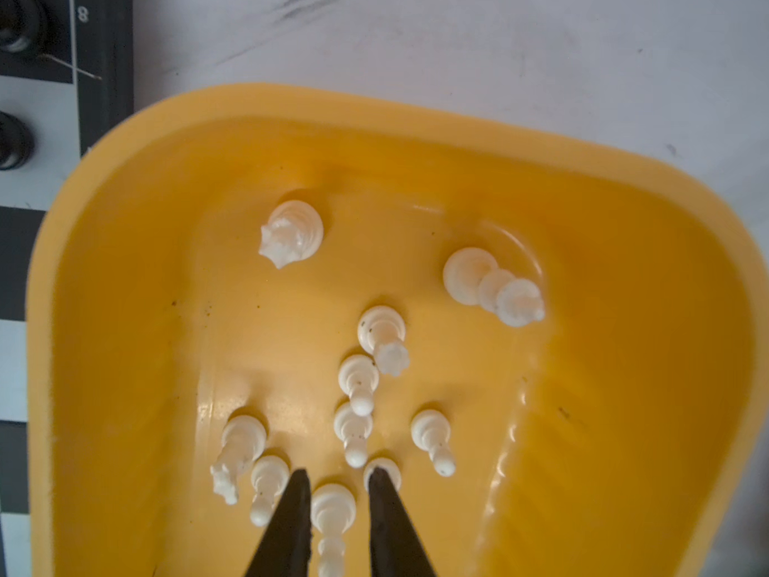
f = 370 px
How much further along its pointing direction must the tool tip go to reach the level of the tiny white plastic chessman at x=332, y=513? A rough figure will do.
34 mm

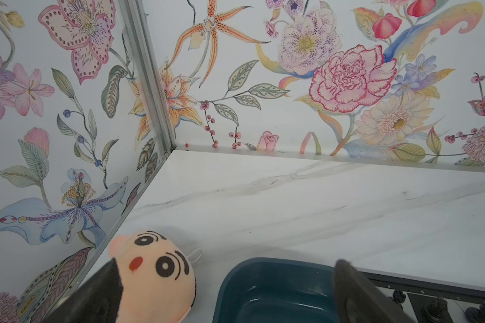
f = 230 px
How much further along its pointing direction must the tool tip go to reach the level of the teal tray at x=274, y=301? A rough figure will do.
113 mm

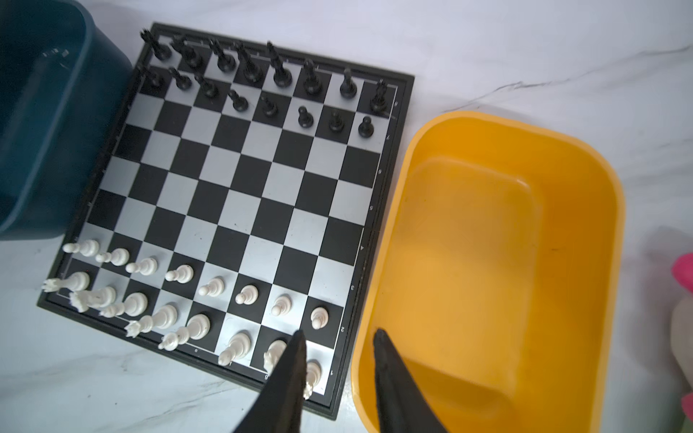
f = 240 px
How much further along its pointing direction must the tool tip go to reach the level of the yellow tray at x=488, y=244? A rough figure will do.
134 mm

